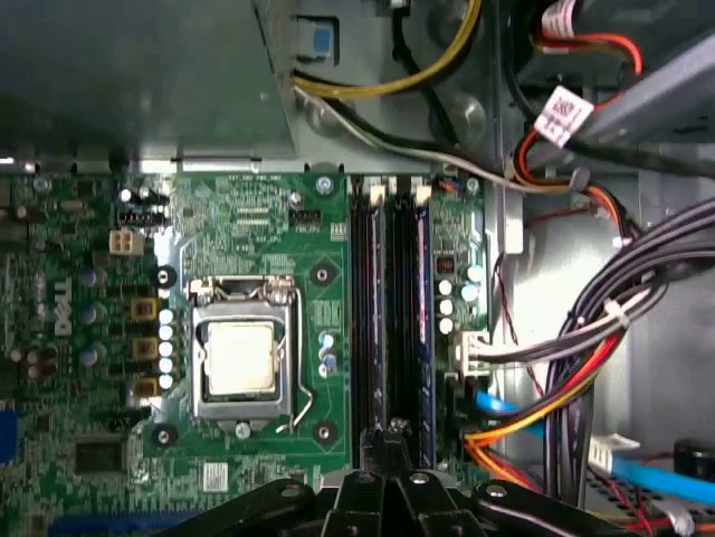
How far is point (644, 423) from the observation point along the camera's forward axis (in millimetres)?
239

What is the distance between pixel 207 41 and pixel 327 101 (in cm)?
9.6

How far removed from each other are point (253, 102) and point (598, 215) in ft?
0.62

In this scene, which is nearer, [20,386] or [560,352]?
[560,352]

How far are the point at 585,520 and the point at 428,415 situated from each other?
10.8 cm

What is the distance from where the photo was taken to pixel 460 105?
0.23 m

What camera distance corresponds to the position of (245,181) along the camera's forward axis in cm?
21.3

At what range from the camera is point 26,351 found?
20.0 centimetres

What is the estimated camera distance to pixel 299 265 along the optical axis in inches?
8.39

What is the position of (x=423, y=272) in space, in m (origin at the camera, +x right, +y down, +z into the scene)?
(0.030, -0.001, 0.198)

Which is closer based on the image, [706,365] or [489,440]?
[489,440]

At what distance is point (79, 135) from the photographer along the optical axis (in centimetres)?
18.3

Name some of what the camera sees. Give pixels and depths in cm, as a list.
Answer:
- processor socket (238, 359): 20.5 cm

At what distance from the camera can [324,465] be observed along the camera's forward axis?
0.691 ft

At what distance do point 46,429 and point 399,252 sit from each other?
0.600 ft

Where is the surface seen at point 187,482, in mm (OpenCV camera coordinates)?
(-79, 98, 207)

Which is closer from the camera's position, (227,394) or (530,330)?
(227,394)

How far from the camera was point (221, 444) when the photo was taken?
0.21m
